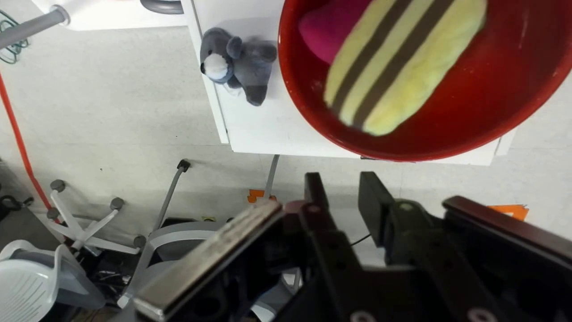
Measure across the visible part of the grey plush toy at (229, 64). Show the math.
Real size ≈ 5.5 cm
Edges: (200, 56), (269, 76)
Size in pixels = sqrt((269 - 200)^2 + (76 - 56)^2) = 72 px
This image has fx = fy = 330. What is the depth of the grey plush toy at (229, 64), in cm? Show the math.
Depth = focal length * real size / size in pixels = 330 * 5.5 / 72 = 25.2 cm
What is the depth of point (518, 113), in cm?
20.4
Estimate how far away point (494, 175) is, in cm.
123.9
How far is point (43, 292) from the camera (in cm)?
160.9
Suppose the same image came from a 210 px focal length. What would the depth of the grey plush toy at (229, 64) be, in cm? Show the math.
Depth = focal length * real size / size in pixels = 210 * 5.5 / 72 = 16.0 cm
